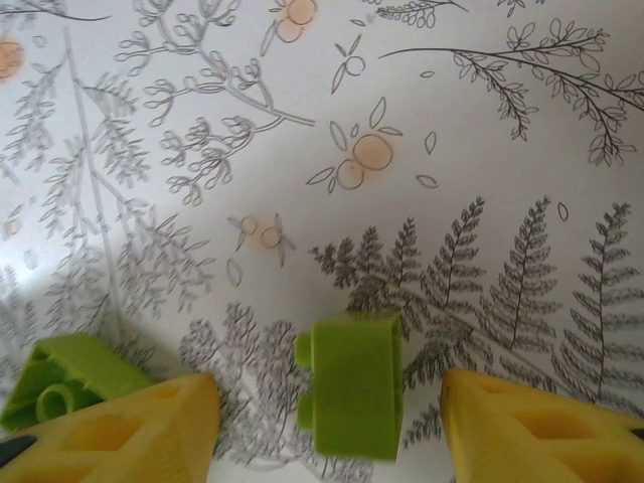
Q: How far the fingers are from the lime-green brick located at (352, 410)? Report lengths in cm. Answer in JSON.
A: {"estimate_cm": 0.7}
